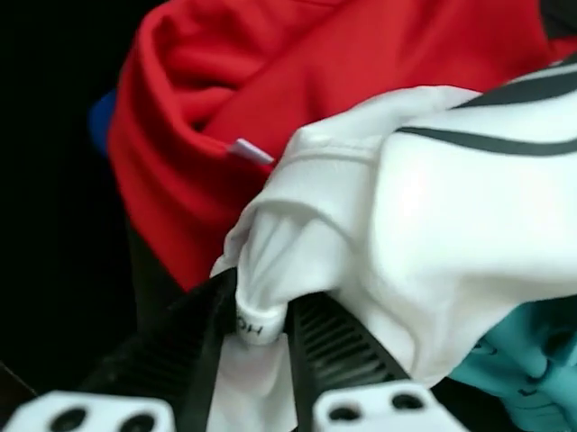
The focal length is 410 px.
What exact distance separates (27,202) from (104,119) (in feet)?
0.29

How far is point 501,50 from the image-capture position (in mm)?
170

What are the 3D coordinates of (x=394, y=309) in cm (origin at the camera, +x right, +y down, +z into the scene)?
(2.8, 2.4, 9.9)

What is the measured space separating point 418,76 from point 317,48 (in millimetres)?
43

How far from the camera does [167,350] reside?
91 millimetres

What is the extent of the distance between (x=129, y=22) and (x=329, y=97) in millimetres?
171

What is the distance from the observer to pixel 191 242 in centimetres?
17.3

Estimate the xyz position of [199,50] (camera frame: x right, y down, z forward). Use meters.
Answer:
(-0.032, -0.065, 0.166)

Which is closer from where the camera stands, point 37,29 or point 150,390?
point 150,390

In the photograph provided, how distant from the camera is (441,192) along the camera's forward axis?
0.10 meters

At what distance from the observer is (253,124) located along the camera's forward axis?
0.517ft

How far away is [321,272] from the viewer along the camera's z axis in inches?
4.16

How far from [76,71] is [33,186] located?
3.19 inches

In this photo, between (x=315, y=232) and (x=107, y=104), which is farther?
(x=107, y=104)

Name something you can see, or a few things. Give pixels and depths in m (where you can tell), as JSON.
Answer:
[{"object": "white shirt", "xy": [451, 207], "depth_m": 0.097}, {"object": "teal shirt", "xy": [527, 361]}, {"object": "red shirt", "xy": [297, 81], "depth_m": 0.158}]

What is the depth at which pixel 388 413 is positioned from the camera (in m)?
0.07

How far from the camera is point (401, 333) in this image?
105 mm
